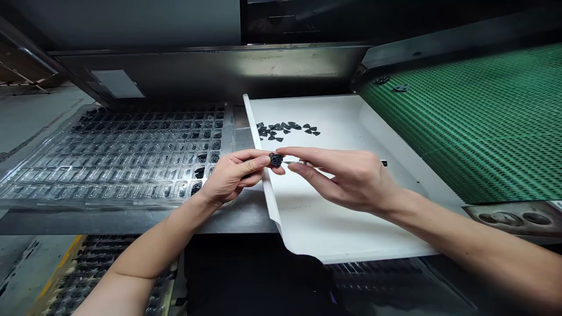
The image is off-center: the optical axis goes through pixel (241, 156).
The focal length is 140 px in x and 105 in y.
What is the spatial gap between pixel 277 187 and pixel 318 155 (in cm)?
20.8

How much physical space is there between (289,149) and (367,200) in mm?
109

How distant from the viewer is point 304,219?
0.239m

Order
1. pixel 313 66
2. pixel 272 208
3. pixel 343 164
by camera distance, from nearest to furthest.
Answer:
pixel 343 164 < pixel 272 208 < pixel 313 66

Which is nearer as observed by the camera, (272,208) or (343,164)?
(343,164)

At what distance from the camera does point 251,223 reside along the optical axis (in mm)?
296

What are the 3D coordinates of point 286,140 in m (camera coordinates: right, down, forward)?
(0.135, -0.063, 0.410)

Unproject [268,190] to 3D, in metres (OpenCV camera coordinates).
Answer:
(0.043, 0.075, 0.222)

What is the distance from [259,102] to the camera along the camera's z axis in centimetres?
48.4

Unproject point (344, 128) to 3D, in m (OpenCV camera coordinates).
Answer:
(0.322, -0.115, 0.428)

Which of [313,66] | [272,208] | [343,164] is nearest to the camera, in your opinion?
[343,164]

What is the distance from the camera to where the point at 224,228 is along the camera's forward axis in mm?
293

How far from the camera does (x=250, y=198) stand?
0.326 meters

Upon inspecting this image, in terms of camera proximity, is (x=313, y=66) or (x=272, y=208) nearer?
(x=272, y=208)

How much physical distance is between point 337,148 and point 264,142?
210mm

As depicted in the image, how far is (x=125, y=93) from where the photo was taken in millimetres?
435

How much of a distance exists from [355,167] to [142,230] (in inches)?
16.41

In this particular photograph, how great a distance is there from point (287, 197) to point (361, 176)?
0.690 ft

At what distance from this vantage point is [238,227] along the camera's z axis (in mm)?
292

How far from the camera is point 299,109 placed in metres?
0.468

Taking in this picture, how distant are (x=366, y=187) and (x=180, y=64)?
1.386 metres

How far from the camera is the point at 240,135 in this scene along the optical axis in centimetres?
46.0
